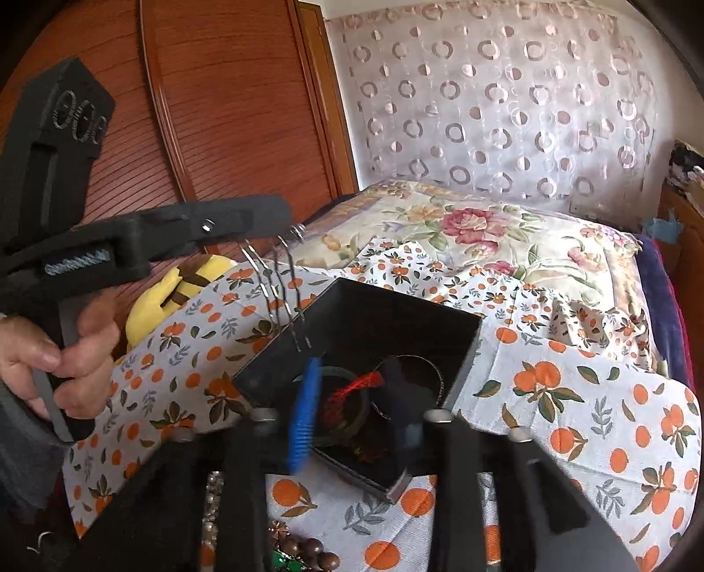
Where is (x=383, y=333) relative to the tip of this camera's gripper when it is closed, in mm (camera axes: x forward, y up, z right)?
(100, 5, 27)

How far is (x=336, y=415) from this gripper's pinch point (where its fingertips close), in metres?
0.07

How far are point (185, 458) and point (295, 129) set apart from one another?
123.0 cm

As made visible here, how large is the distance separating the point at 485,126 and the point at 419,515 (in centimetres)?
198.5

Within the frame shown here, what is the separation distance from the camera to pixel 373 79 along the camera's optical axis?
1.56 meters

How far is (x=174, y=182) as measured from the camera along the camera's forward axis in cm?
69.7

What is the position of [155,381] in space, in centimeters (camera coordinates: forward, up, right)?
(25.1, -10.1, -23.2)

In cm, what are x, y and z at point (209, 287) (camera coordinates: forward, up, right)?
(39.5, 1.5, -22.7)

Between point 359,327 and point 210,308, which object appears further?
point 210,308

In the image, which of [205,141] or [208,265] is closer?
[208,265]

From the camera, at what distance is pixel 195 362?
268 millimetres

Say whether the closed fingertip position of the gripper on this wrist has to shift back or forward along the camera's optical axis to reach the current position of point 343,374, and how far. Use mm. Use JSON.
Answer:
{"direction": "forward", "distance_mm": 83}

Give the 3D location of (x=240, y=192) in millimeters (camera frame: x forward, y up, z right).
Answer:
(888, 385, -407)

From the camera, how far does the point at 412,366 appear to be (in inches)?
7.97

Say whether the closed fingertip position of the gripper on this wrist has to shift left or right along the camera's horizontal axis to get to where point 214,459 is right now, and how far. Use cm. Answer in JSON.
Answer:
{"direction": "left", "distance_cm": 3.8}

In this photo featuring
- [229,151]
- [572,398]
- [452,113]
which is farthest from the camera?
[452,113]

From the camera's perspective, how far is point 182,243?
0.08m

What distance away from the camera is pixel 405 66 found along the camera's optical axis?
4.499ft

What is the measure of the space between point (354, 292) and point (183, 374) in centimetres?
21.4

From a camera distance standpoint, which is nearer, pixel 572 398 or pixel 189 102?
pixel 572 398

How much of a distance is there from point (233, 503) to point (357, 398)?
15.3 cm

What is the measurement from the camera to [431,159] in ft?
5.85

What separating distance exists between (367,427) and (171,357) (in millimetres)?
258

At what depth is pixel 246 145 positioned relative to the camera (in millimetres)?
844

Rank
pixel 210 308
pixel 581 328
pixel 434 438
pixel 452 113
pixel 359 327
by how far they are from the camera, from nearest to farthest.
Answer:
pixel 434 438 < pixel 359 327 < pixel 210 308 < pixel 581 328 < pixel 452 113

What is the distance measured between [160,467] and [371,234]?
959mm

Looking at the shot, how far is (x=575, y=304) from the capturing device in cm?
52.6
